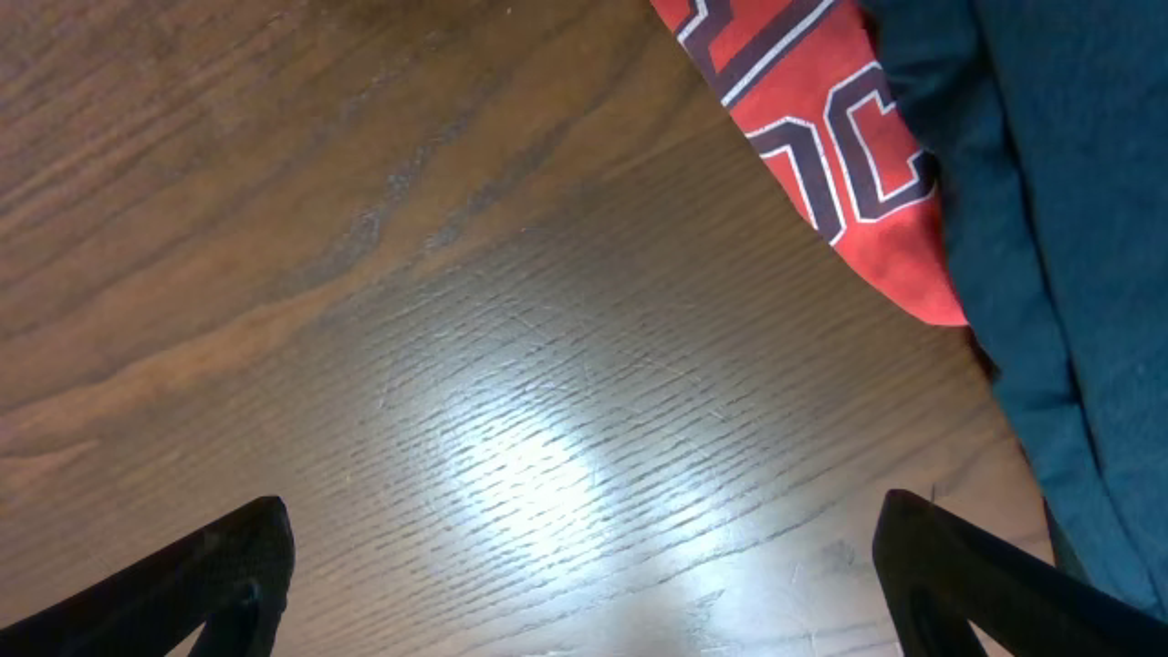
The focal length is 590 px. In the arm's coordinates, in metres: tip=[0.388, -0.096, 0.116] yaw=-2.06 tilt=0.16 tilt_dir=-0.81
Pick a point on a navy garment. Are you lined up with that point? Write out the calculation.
Navy garment: at (1028, 79)
Spot straight below the gripper: (563, 325)
Offset right in the picture ≈ 0.124 m
Offset up in the picture ≈ 0.081 m
Picture right, in the arm's axes = (cos(yaw), sin(yaw)) = (cos(-2.06), sin(-2.06)) = (-0.470, -0.883)
Picture up, in the arm's axes = (-sin(yaw), cos(yaw)) = (0.883, -0.470)
Move = offset right * picture right + offset up * picture up = 0.124 * (-0.470, -0.883) + 0.081 * (0.883, -0.470) = (0.013, -0.148) m
Target = tip + move = (0.388, -0.096) + (0.013, -0.148) = (0.401, -0.244) m
Length of the move = sqrt(0.013^2 + (-0.148)^2) = 0.149 m
Lined up (within 0.02 m)? 0.149 >= 0.02, so no
